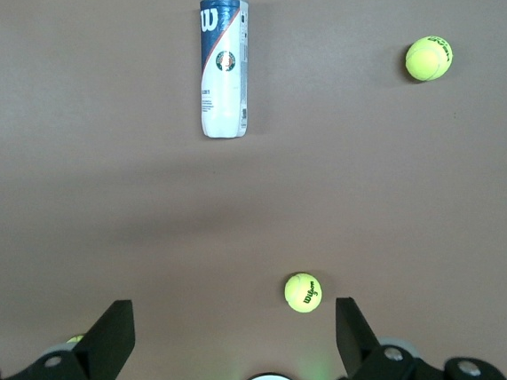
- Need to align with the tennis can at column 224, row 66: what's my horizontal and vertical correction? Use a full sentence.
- Along its own axes, the gripper should go toward the tennis can at column 224, row 66 by 4 cm left and 19 cm up.
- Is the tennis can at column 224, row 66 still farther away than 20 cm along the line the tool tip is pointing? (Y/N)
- Y
